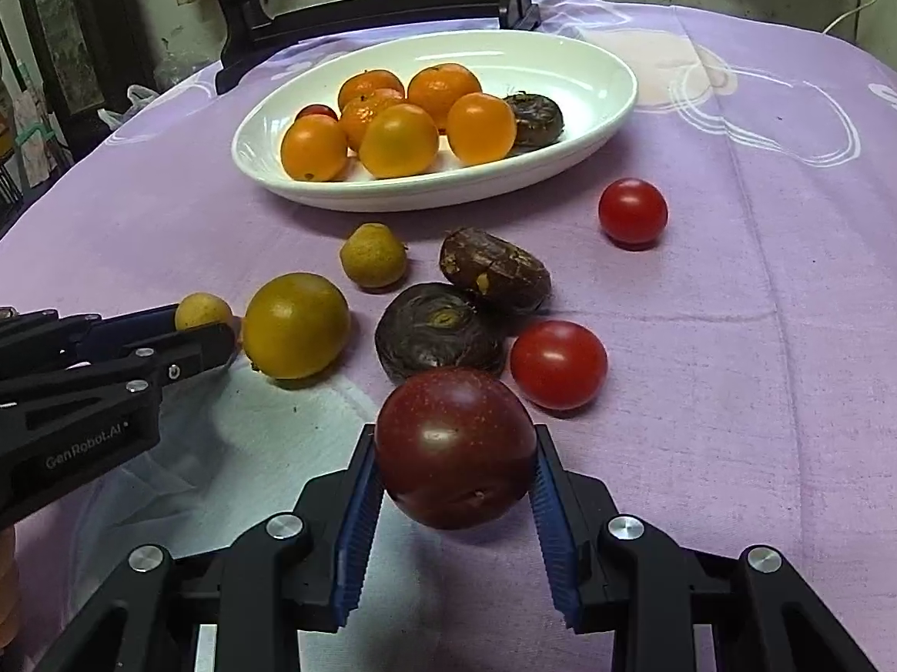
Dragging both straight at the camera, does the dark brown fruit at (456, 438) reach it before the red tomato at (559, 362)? yes
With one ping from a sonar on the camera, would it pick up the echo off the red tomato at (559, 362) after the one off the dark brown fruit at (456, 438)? yes
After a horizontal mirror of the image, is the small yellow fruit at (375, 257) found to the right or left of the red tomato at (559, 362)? right
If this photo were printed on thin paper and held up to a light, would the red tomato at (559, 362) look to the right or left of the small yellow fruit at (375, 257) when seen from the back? left
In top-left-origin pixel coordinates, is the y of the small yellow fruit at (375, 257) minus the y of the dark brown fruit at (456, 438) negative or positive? negative
